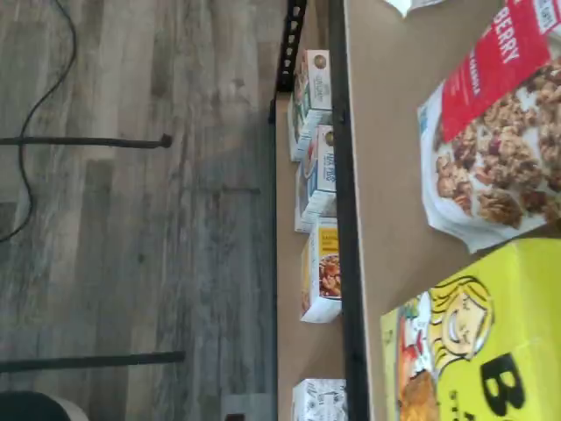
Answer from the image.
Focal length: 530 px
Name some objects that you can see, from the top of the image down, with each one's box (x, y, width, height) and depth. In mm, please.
granola bag: [418, 0, 143, 252]; 296 mm
white green food box: [288, 50, 44, 111]; 923 mm
white yellow cereal box: [301, 217, 40, 106]; 802 mm
yellow food box: [381, 239, 180, 182]; 209 mm

